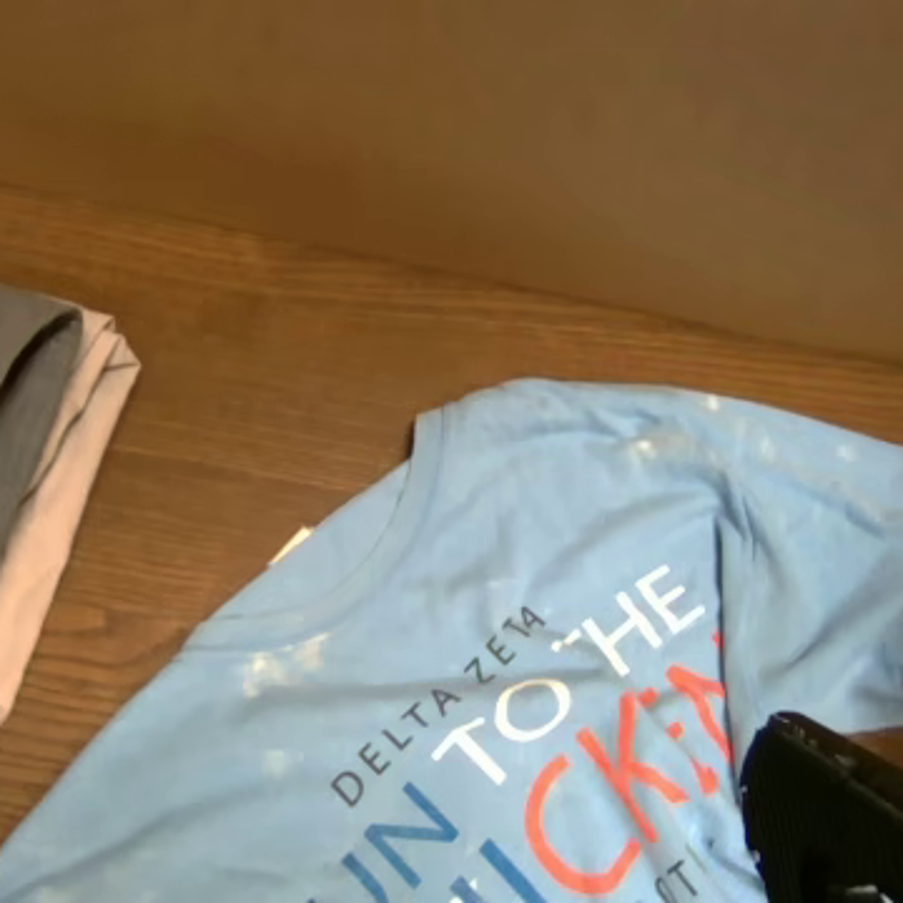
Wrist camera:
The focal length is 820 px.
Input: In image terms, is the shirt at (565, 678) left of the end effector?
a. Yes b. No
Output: b
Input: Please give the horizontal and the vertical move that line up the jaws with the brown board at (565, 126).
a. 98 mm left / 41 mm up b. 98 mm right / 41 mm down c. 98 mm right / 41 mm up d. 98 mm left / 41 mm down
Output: c
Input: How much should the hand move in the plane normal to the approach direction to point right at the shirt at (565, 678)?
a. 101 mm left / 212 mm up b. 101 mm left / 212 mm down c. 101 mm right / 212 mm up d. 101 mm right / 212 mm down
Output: d
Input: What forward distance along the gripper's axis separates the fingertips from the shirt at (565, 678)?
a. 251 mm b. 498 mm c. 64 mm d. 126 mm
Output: a
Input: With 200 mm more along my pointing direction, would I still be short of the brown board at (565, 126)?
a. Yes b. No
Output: a
